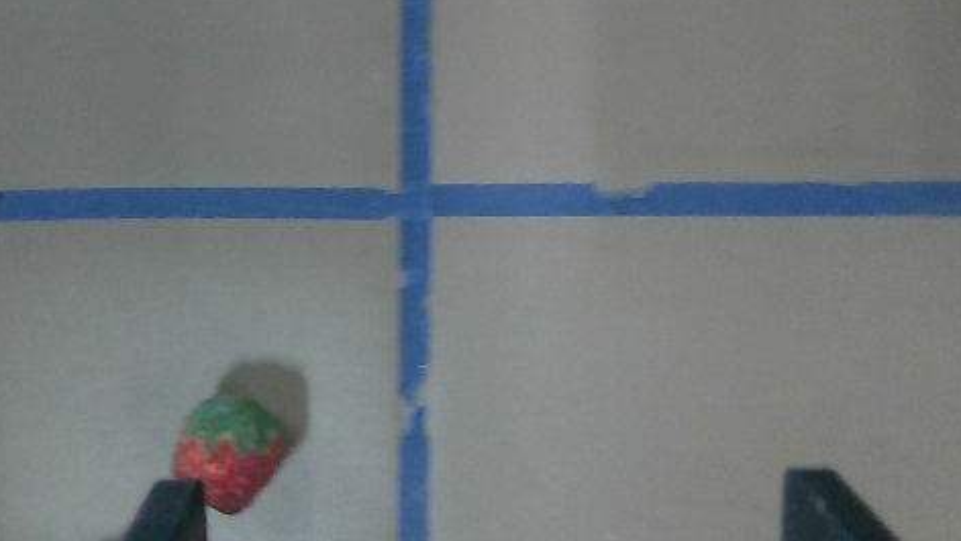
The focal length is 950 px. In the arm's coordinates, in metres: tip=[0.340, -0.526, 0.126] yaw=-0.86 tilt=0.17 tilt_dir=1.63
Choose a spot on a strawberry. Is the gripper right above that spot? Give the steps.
Strawberry: pixel (231, 448)
Where the gripper would land: (521, 344)
Offset right in the image ≈ -0.082 m
Offset up in the image ≈ -0.025 m
Image right, in the arm's axes = (cos(yaw), sin(yaw)) = (cos(-0.86), sin(-0.86)) = (0.652, -0.758)
Image up, in the arm's axes = (-sin(yaw), cos(yaw)) = (0.758, 0.652)
Move = offset right × image right + offset up × image up = -0.082 × (0.652, -0.758) + (-0.025) × (0.758, 0.652) = (-0.072, 0.046) m
Goal = tip + move = (0.340, -0.526) + (-0.072, 0.046) = (0.268, -0.480) m
Length of the move = √((-0.072)² + 0.046²) = 0.085 m
Lined up (within 0.02 m)? 0.085 ≥ 0.02, so no
